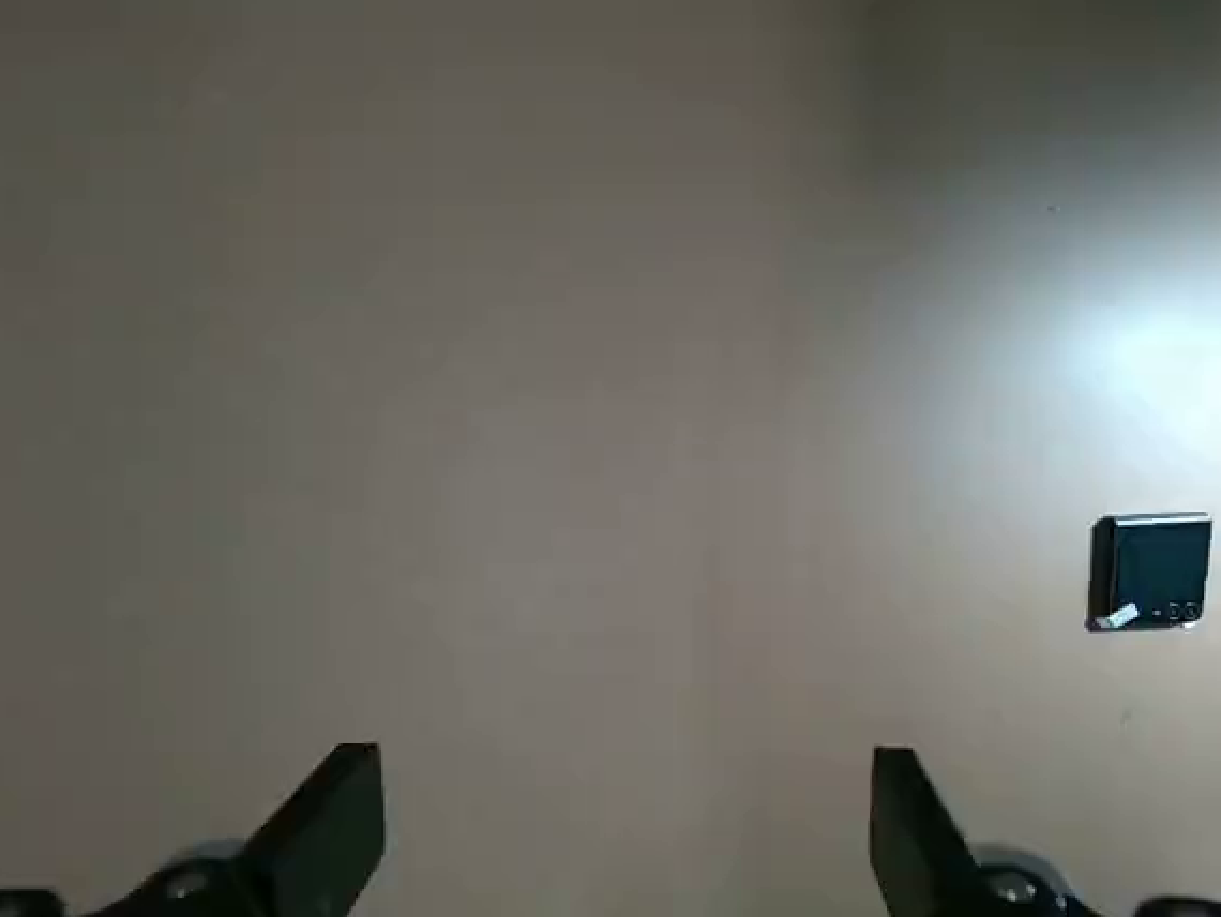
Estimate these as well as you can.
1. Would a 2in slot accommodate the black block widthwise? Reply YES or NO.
NO
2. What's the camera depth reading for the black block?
24.8in
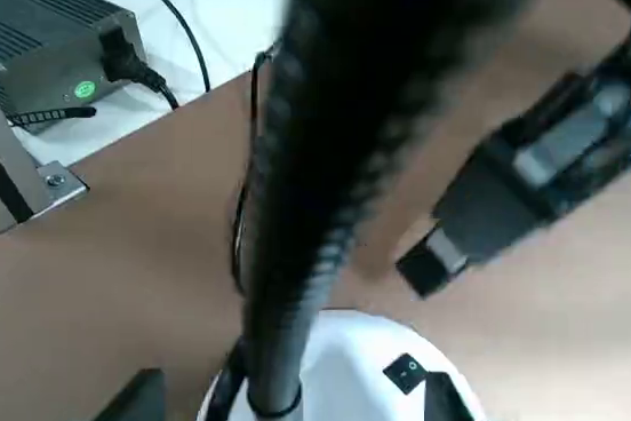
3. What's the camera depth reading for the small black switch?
8.7in
